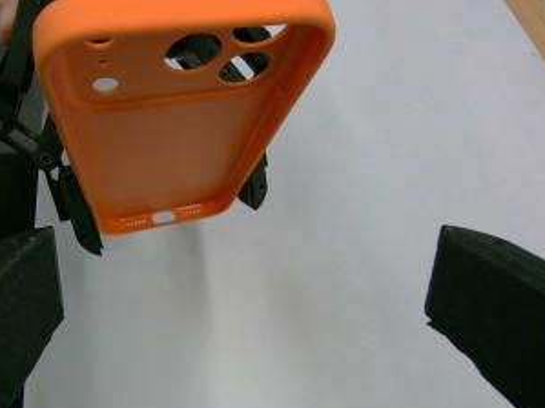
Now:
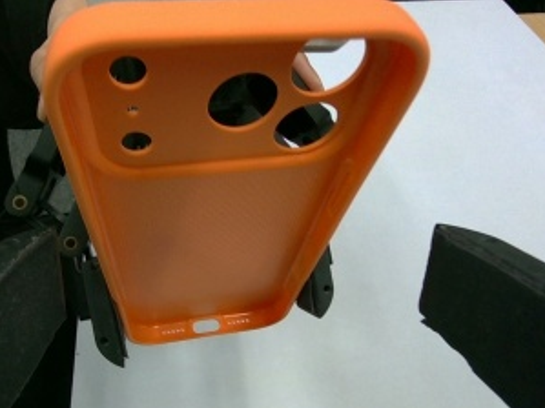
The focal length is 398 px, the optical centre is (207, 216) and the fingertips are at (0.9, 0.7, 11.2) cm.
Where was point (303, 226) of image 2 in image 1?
[243, 140]
